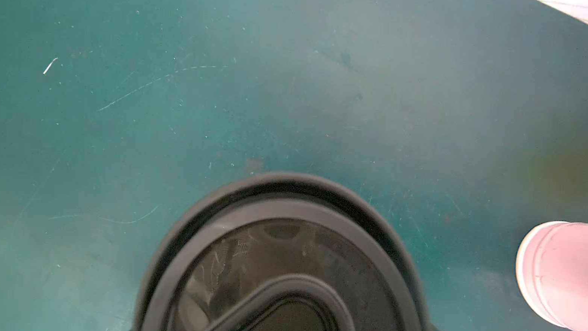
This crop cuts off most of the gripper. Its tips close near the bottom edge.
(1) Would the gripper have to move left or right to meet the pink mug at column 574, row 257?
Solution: Right.
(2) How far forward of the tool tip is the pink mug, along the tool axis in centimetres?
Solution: 9.6 centimetres.
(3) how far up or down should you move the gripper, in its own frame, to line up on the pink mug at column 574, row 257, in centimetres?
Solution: Down by 5.3 centimetres.
